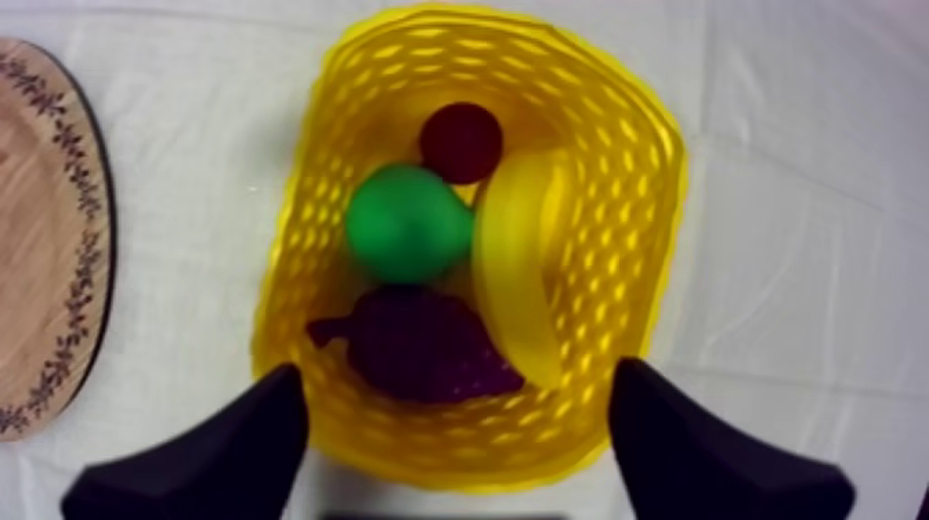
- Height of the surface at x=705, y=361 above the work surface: 0.00 m
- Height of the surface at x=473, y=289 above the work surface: 0.04 m
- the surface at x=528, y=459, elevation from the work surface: 0.08 m
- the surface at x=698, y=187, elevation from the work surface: 0.00 m
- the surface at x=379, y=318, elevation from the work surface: 0.04 m
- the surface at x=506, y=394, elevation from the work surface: 0.03 m
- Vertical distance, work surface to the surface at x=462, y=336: 0.04 m
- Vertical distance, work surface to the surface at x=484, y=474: 0.09 m
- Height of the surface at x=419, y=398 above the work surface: 0.04 m
